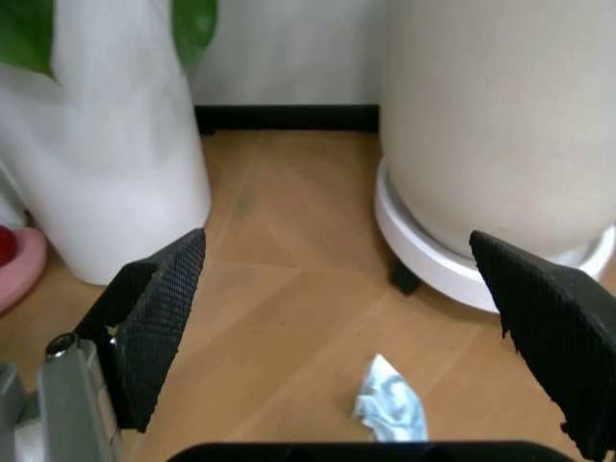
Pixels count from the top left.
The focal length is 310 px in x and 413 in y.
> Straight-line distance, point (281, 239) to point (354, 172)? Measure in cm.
approximately 25.1 centimetres
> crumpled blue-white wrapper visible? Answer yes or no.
yes
